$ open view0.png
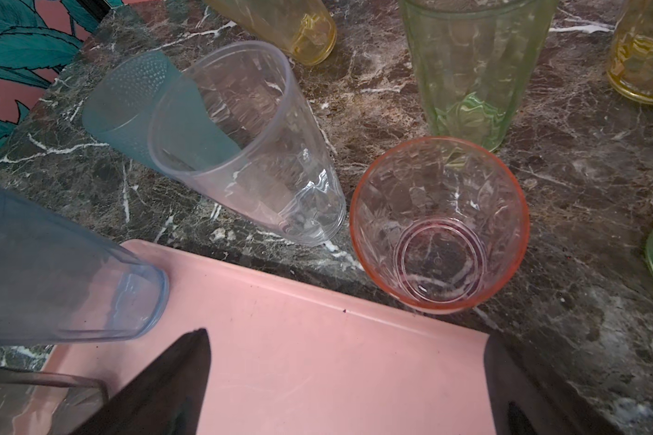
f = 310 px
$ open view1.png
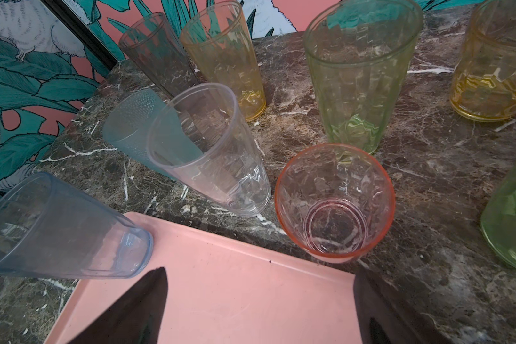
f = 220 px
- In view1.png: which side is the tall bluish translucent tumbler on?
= left
